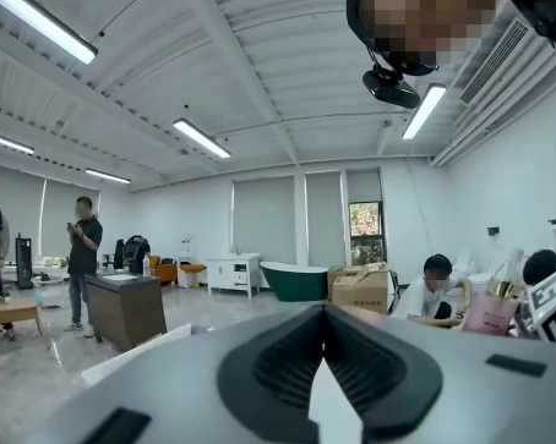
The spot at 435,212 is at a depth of 2.83 meters.
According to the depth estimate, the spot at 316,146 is 3.40 meters from the camera.
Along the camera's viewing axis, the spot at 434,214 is 2.84 meters out.
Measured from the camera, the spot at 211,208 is 4.54 meters away.
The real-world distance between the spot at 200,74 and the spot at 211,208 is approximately 3.19 meters.
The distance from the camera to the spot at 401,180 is 3.13 meters.
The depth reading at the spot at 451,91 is 1.35 meters.
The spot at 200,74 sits 1.71 meters from the camera.
